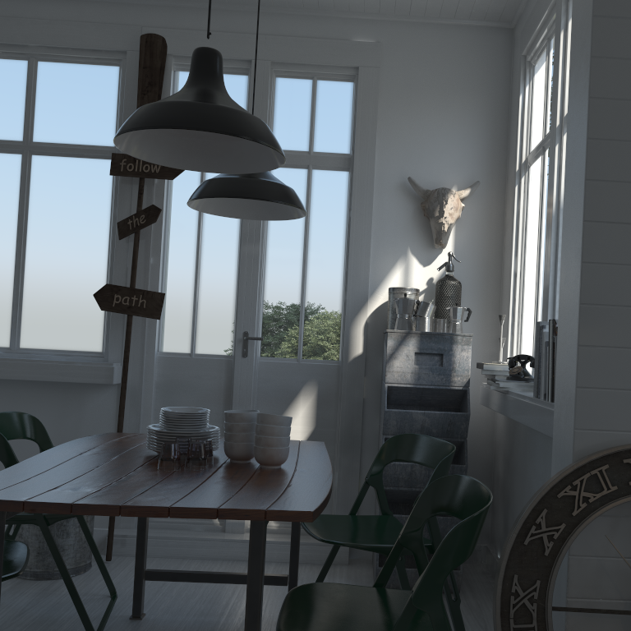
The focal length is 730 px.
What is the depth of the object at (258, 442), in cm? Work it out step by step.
Opposite edges: (224, 438), (289, 438)
True size ≈ 26.5 cm
Size in the image = 289 - 224 = 65 px
Depth = focal length × true size / size in the image = 730 × 26.5 / 65 = 297.6 cm
